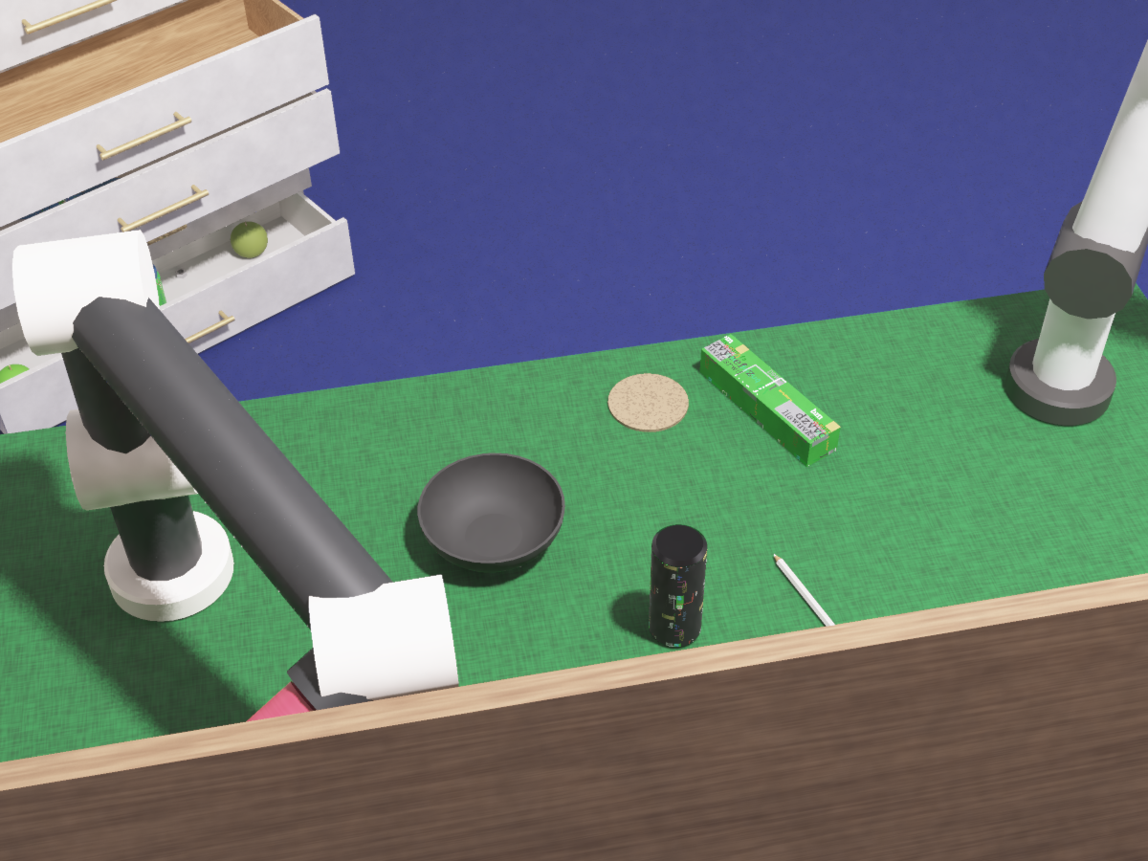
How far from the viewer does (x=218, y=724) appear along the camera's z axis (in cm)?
147.5

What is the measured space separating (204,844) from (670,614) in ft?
2.011

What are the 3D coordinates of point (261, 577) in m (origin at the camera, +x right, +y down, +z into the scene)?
(-0.327, 0.154, 1.603)

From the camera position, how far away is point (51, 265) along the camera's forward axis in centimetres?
131.0

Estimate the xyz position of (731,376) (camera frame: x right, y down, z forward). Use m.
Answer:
(0.181, -0.062, 1.755)

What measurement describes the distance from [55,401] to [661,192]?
4.192 ft

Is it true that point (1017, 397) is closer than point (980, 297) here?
Yes

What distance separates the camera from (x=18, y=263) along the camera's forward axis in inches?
51.55

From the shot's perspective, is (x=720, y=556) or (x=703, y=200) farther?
(x=703, y=200)

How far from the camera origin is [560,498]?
1615mm

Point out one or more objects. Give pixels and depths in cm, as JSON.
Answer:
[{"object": "box", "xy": [769, 400], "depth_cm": 172.4}, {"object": "coaster", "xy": [648, 403], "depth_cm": 177.3}]

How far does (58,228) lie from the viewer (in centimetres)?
246.9

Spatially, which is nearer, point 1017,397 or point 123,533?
point 123,533

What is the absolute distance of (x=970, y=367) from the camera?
1813 mm

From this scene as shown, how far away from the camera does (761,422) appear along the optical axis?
1742mm

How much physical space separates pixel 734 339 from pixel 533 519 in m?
0.344

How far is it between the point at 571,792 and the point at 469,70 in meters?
2.720

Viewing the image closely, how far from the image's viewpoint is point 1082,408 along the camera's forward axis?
5.644 feet
